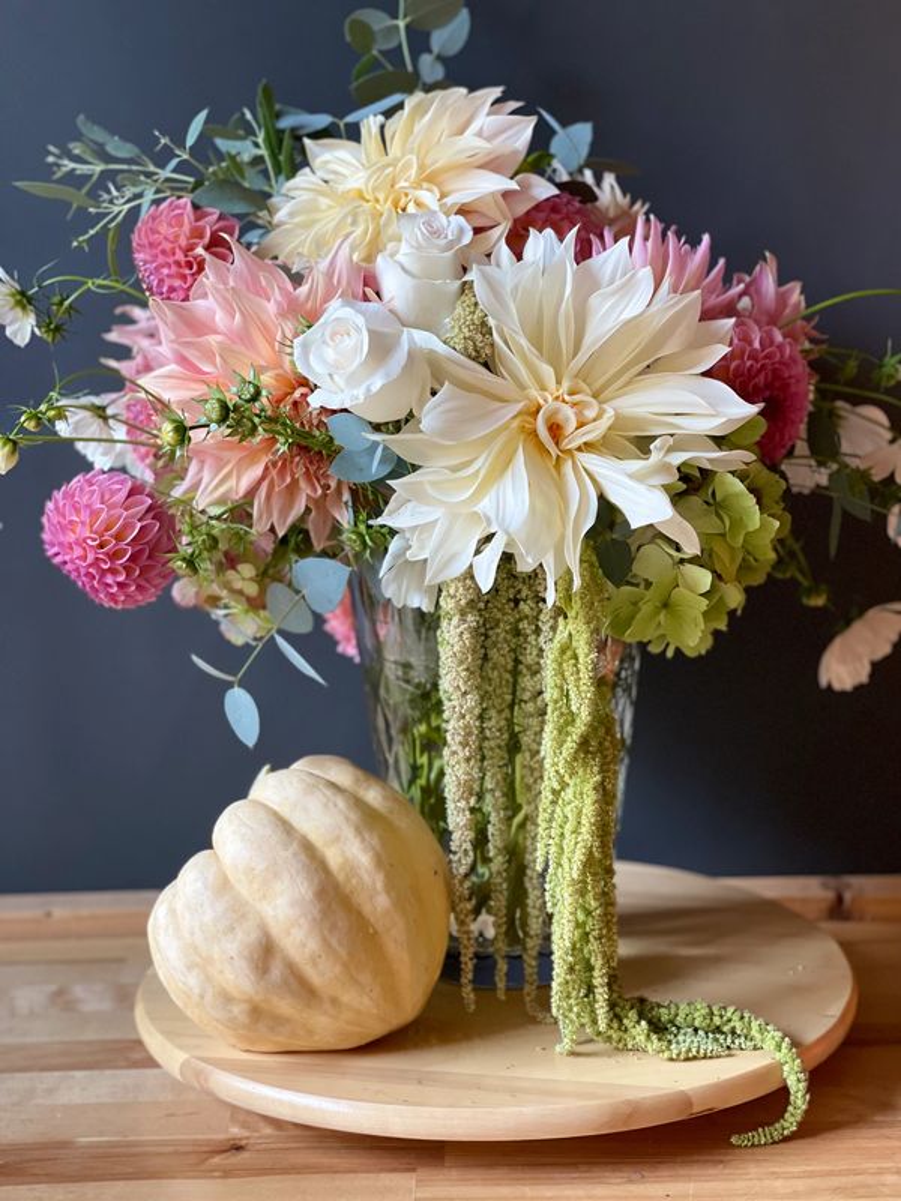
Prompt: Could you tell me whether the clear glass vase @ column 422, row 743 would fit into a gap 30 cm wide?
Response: yes

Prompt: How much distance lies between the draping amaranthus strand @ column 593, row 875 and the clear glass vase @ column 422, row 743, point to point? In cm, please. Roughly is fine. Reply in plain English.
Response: Taking depth into account, the draping amaranthus strand @ column 593, row 875 and the clear glass vase @ column 422, row 743 are 15 cm apart.

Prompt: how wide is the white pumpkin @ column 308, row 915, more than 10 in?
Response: no

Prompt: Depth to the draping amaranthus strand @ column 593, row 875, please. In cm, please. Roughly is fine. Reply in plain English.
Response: The camera sees the draping amaranthus strand @ column 593, row 875 at a depth of 108 cm.

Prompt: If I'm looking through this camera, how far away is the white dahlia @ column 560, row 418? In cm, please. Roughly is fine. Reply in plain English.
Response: Relative to the camera, the white dahlia @ column 560, row 418 sits at a depth of 100 cm.

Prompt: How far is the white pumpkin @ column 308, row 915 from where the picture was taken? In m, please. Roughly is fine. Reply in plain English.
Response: From the viewpoint of this photo, the white pumpkin @ column 308, row 915 is 1.06 m away.

